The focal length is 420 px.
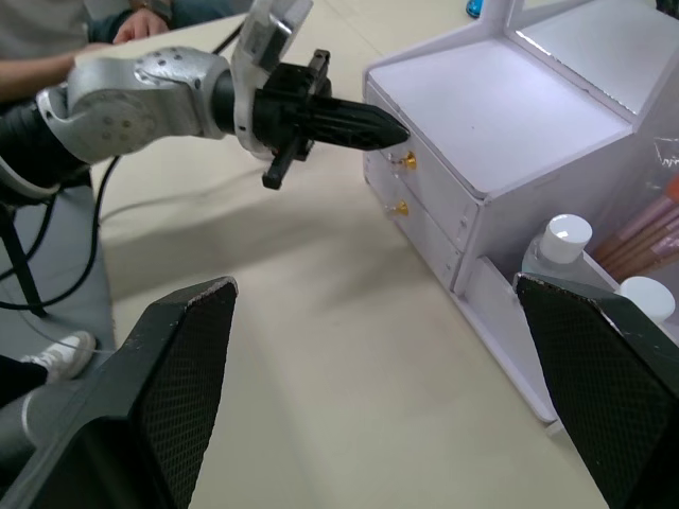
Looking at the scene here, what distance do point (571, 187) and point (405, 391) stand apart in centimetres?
17.8

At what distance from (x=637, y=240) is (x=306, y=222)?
0.262 meters

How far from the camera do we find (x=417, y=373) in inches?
11.92

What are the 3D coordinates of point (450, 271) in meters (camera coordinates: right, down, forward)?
(0.081, 0.014, 0.310)

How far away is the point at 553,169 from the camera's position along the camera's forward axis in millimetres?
246

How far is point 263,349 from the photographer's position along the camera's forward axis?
31.5 centimetres

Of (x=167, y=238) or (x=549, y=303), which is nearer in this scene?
(x=549, y=303)

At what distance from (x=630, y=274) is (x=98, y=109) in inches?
15.57

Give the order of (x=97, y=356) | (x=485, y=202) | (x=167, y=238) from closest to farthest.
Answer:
1. (x=485, y=202)
2. (x=167, y=238)
3. (x=97, y=356)

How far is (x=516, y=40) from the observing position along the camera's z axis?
336mm

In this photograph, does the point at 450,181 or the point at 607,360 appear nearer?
the point at 607,360

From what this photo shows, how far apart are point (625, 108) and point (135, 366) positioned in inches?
12.28

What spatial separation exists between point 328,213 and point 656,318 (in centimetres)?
26.4

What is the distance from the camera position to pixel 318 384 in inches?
11.78

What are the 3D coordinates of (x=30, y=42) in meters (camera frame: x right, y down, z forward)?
(-0.659, -0.444, 0.867)

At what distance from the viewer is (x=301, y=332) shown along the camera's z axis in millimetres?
323

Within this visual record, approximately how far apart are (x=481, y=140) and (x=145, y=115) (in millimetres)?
228

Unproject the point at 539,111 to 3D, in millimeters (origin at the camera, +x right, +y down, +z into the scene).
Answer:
(135, -96, 283)

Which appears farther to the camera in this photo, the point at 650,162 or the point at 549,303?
the point at 650,162

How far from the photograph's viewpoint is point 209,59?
28.7 cm

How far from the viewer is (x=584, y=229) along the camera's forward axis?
0.234 metres

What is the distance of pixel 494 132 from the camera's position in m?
0.274

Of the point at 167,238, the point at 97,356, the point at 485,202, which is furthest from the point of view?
the point at 97,356
